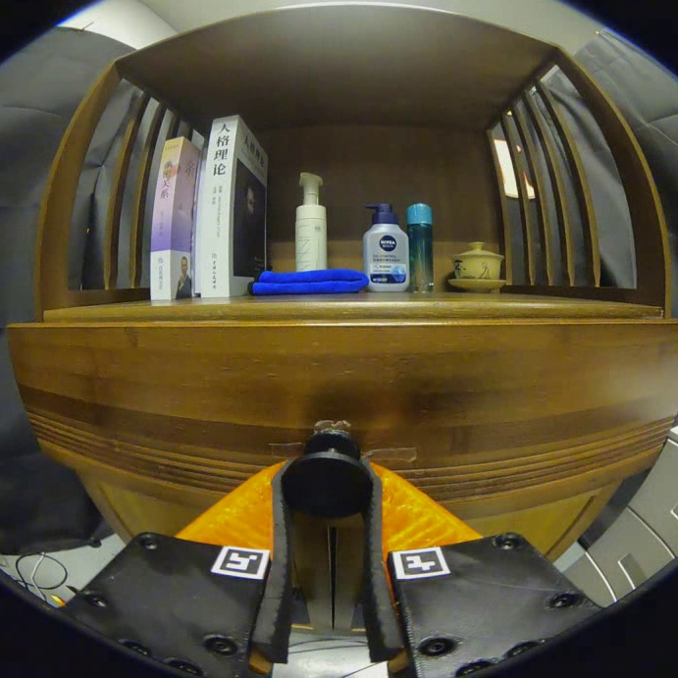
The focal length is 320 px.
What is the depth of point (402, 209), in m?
0.50
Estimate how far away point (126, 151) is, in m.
0.28
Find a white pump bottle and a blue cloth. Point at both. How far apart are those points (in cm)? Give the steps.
White pump bottle: pixel (311, 213), depth ≈ 41.5 cm
Blue cloth: pixel (333, 279), depth ≈ 37.7 cm
Difference in the image plane ≈ 12.1 cm
Depth difference = 41.5 - 37.7 = 3.8 cm
Distance = √(difference in the image plane² + depth difference²) = √(12.1² + 3.8²) = 12.7 cm
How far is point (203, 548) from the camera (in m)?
0.07
